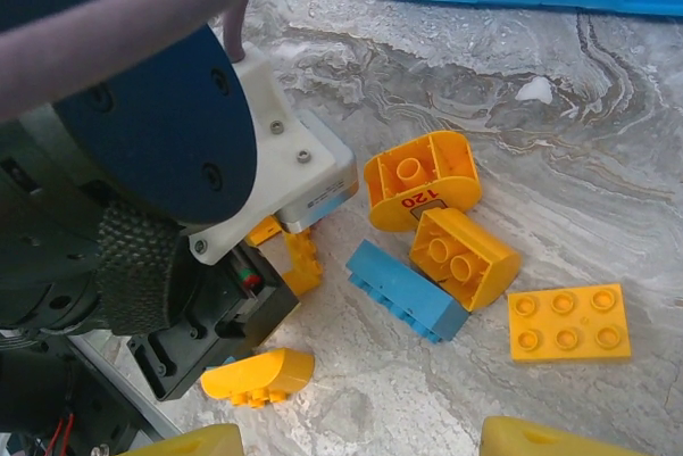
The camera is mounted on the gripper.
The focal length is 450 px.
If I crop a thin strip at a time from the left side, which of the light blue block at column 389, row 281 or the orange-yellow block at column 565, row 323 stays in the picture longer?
the orange-yellow block

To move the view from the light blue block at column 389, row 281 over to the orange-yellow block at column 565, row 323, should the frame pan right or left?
right

